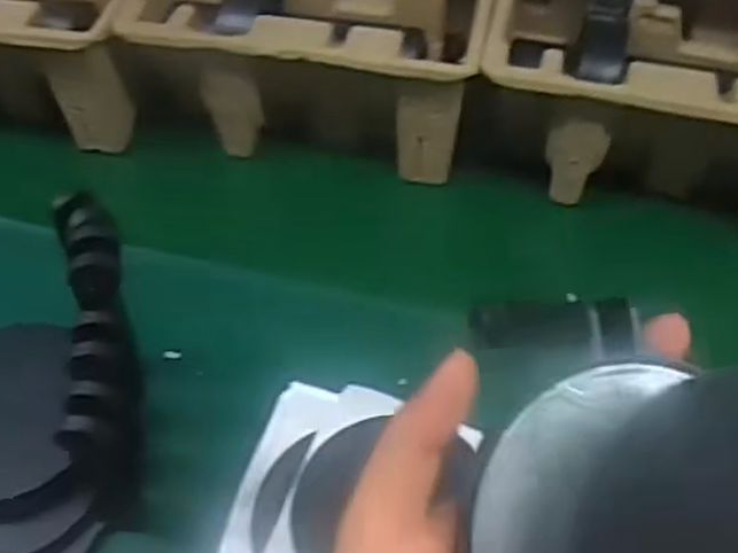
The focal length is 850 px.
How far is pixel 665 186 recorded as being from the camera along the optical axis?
576mm

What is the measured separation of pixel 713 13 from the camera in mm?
569

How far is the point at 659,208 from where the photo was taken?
60.1 centimetres

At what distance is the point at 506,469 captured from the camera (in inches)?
9.27

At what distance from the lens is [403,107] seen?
0.541m

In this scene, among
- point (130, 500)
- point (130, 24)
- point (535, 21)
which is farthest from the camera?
point (535, 21)

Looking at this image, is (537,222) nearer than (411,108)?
No

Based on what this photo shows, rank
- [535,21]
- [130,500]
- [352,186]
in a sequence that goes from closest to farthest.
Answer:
[130,500], [535,21], [352,186]

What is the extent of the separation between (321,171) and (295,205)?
3.2 centimetres

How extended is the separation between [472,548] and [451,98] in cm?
34.9

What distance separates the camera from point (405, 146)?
0.561 m

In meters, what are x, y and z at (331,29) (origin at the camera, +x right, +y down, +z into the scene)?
(-0.023, -0.153, 0.520)

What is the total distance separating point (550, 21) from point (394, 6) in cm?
10.6

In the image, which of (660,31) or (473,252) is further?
(473,252)

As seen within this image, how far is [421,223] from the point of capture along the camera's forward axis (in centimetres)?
64.2

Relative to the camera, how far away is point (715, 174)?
54.6 centimetres

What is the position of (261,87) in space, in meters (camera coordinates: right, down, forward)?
(-0.074, -0.130, 0.583)

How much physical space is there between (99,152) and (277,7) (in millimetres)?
160

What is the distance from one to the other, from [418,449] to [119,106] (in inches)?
16.70

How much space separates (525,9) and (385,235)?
0.623ft

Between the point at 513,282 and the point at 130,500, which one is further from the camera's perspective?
the point at 513,282

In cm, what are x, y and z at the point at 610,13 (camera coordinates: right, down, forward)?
(16.1, -17.6, 56.0)

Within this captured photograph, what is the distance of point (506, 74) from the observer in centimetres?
48.9
